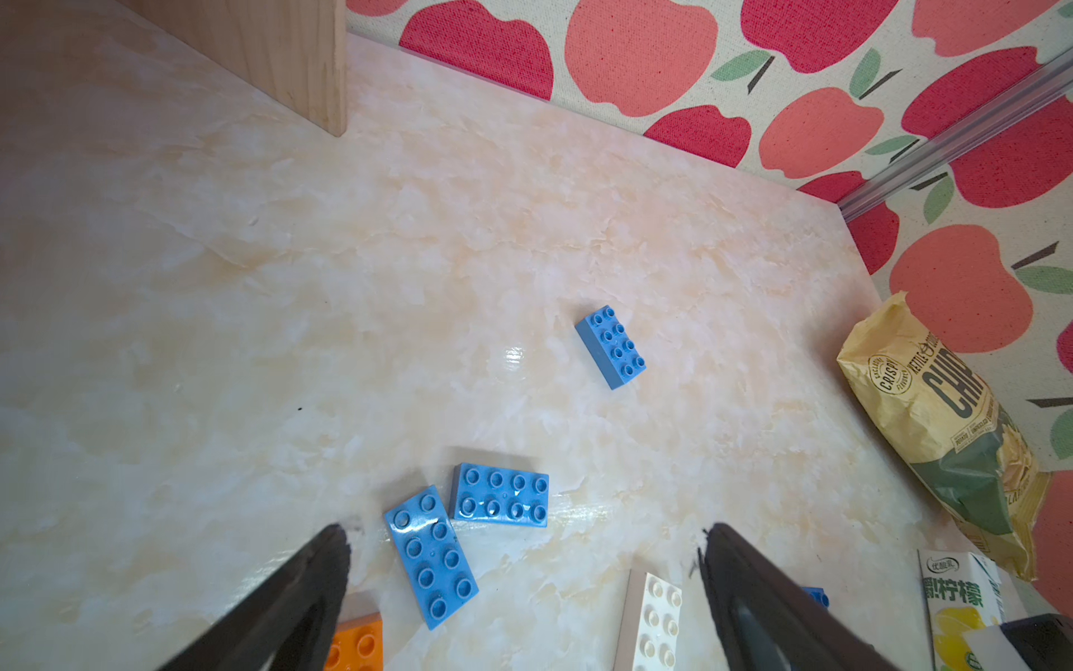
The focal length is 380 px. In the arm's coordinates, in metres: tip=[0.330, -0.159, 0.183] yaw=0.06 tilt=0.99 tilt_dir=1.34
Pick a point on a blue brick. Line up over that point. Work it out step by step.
Blue brick: pixel (422, 532)
Spot straight below the gripper: (429, 533)
Gap right in the picture ≈ -0.004 m
Gap up in the picture ≈ 0.001 m
Picture right, in the arm's axes = (cos(yaw), sin(yaw)) = (cos(0.06), sin(0.06)) = (0.998, 0.060)
Picture up, in the arm's axes = (-sin(yaw), cos(yaw)) = (-0.060, 0.998)
Move = gap right × picture right + gap up × picture up = -0.004 × (0.998, 0.060) + 0.001 × (-0.060, 0.998) = (-0.004, 0.001) m
Target = tip + move = (0.330, -0.159) + (-0.004, 0.001) = (0.326, -0.158) m
Length of the move = √((-0.004)² + 0.001²) = 0.004 m
Already lined up (within 0.02 m)? 0.004 < 0.02, so yes
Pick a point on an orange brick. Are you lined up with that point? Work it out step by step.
Orange brick: pixel (366, 637)
Spot straight below the gripper: (429, 533)
Gap right in the picture ≈ -0.027 m
Gap up in the picture ≈ -0.043 m
Picture right, in the arm's axes = (cos(yaw), sin(yaw)) = (cos(0.06), sin(0.06)) = (0.998, 0.060)
Picture up, in the arm's axes = (-sin(yaw), cos(yaw)) = (-0.060, 0.998)
Move = gap right × picture right + gap up × picture up = -0.027 × (0.998, 0.060) + (-0.043) × (-0.060, 0.998) = (-0.024, -0.045) m
Target = tip + move = (0.330, -0.159) + (-0.024, -0.045) = (0.306, -0.204) m
Length of the move = √((-0.024)² + (-0.045)²) = 0.051 m
Lined up (within 0.02 m)? 0.051 ≥ 0.02, so no
